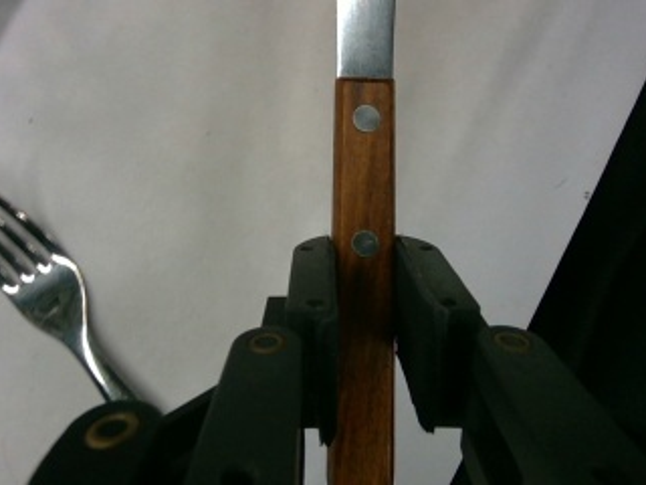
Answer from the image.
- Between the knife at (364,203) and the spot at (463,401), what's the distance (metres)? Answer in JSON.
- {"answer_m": 0.039}
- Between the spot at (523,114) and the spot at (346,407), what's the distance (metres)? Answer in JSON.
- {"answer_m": 0.140}
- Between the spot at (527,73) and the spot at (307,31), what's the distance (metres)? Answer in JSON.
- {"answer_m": 0.088}
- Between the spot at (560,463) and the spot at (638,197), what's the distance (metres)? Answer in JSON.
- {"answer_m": 0.180}
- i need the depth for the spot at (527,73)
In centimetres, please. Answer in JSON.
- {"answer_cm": 17.3}
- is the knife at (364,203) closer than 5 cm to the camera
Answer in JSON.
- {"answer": false}
